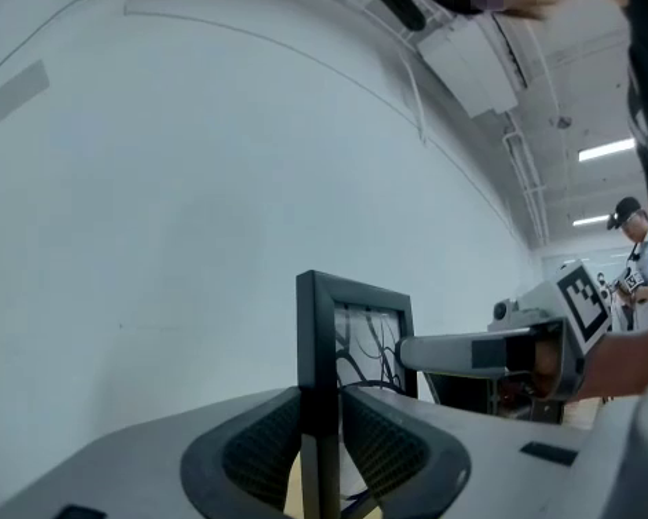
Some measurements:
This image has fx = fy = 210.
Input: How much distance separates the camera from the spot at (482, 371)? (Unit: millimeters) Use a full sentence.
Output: The estimated depth of the spot at (482, 371) from the camera is 103 mm.
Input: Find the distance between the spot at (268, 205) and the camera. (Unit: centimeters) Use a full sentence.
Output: In camera coordinates, the spot at (268, 205) has a depth of 54.2 cm.
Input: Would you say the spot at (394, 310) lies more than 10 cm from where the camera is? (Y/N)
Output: Y
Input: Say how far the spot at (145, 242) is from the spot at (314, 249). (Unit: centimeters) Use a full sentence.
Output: The direct distance between the spot at (145, 242) and the spot at (314, 249) works out to 42.0 cm.
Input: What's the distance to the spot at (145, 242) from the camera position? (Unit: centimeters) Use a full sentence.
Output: Relative to the camera, the spot at (145, 242) sits at a depth of 36.1 cm.
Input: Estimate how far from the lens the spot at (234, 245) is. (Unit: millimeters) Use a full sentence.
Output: The spot at (234, 245) lies at roughly 473 mm from the camera.
